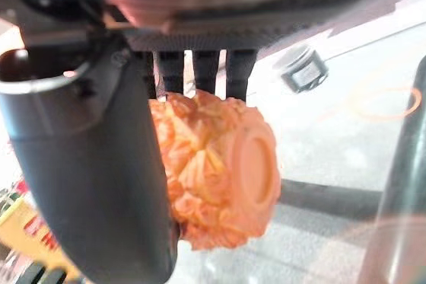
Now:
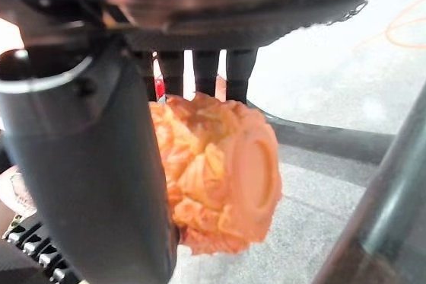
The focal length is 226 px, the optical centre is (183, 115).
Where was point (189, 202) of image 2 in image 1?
moved
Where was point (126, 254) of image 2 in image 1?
on the gripper
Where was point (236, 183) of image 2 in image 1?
moved
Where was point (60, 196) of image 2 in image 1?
on the gripper
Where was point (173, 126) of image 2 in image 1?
moved
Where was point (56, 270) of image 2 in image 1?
out of view
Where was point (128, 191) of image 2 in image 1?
on the gripper
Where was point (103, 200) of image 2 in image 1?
on the gripper
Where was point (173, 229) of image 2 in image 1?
on the gripper
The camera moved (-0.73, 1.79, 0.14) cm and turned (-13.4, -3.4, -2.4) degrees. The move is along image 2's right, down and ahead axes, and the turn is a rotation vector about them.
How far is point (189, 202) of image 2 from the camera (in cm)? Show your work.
Match in image 1: it moved, so can't triangulate
Estimated depth ~ 9.1 cm
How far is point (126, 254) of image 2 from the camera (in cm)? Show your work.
Match in image 1: it moves with the camera, so can't triangulate
Estimated depth ~ 6.7 cm
